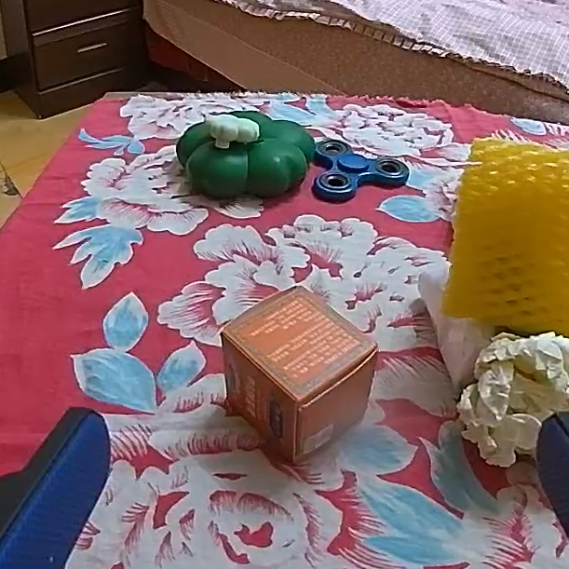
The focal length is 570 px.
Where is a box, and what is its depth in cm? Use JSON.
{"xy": [302, 372], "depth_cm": 20.8}
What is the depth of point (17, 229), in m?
0.329
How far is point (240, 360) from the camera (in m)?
0.219
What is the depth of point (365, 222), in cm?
36.1
